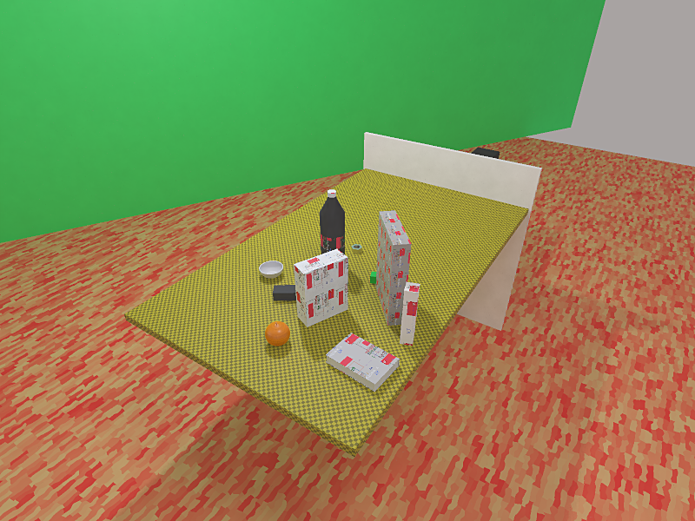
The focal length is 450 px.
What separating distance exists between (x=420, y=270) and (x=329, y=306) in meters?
0.425

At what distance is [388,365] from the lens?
1.248 metres

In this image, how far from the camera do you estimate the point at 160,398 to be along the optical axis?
83.55 inches

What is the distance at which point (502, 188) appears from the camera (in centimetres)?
213.0

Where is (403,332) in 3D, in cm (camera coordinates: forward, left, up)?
(133.1, -16.4, -21.0)

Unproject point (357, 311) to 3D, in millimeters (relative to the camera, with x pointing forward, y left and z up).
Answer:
(1486, -33, -166)

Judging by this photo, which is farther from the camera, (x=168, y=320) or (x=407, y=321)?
(x=168, y=320)

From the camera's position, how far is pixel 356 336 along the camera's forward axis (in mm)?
1344

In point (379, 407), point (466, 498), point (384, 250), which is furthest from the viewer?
point (466, 498)

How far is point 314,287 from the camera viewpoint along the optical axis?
1.358 m

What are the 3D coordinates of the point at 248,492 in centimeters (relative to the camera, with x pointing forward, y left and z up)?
(174.5, 37.9, -89.3)

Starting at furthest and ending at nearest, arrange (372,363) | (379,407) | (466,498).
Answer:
(466,498) > (372,363) > (379,407)

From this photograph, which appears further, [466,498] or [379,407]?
[466,498]

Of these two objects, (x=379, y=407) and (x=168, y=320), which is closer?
(x=379, y=407)

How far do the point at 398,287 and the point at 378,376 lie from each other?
0.899 feet

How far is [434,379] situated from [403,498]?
625 millimetres

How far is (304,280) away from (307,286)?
2.6 cm

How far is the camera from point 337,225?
1551 mm

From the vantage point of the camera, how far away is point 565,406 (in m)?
2.083

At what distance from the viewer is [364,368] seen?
1.238 m

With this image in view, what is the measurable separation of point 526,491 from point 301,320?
113.3 cm

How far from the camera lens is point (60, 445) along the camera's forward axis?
75.44 inches

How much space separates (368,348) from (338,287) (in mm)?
223
